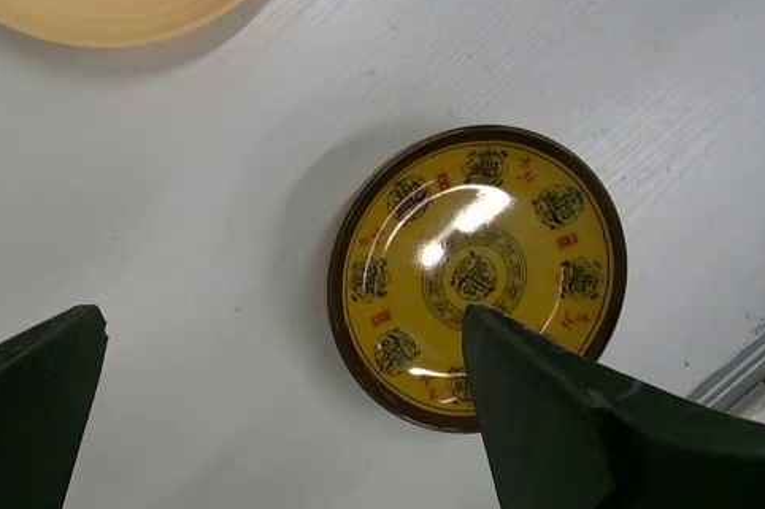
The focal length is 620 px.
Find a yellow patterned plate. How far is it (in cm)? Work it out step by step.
Position in the image: (486, 214)
Edges: (340, 351), (604, 191)
Span in the image = sqrt((604 - 340)**2 + (351 - 191)**2) = 309 px
Physical span ~ 14.8 cm
Distance = focal length * physical span / span in the image = 620 * 14.8 / 309 = 29.7 cm
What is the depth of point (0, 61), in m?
0.294
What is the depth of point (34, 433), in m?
0.114
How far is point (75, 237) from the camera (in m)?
0.309
